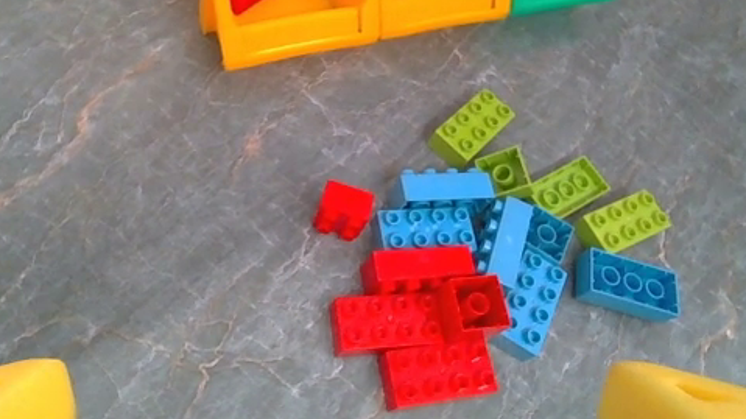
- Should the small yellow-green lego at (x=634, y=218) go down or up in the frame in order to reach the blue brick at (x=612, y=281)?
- Down.
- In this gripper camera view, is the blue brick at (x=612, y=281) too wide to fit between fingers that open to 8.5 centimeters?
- No.
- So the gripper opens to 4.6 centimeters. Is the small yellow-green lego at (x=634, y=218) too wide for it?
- No.
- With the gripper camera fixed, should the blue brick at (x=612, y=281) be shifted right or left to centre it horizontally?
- Left.
